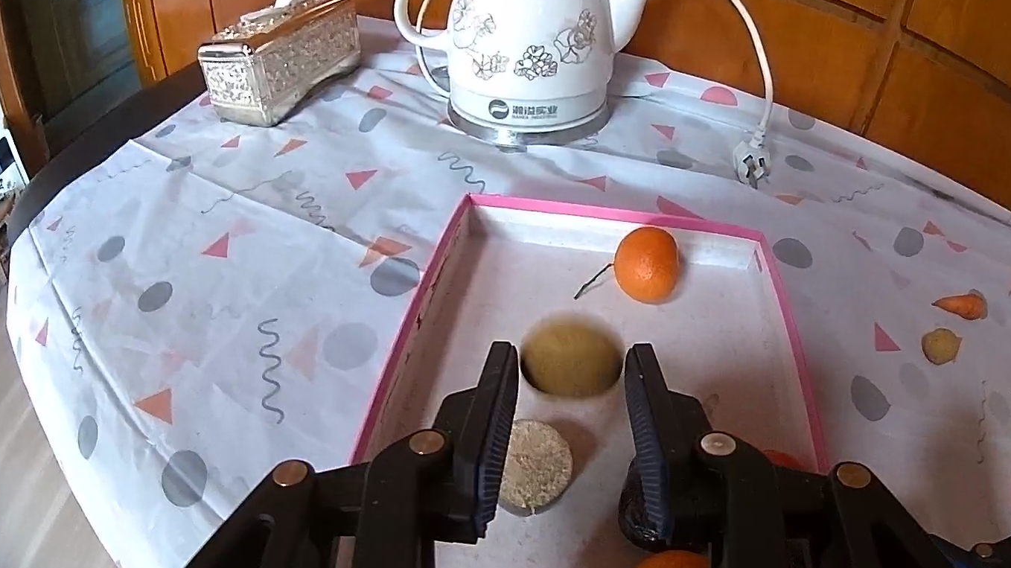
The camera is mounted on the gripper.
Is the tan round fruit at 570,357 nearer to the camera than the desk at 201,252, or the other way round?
tan round fruit

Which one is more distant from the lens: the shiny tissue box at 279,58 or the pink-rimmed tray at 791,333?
shiny tissue box

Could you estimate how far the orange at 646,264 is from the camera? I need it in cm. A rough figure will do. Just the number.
23

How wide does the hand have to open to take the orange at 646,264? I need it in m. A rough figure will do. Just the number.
0.04

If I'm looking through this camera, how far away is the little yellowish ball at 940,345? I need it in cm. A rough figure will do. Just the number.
23

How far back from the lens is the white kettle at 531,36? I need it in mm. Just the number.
319

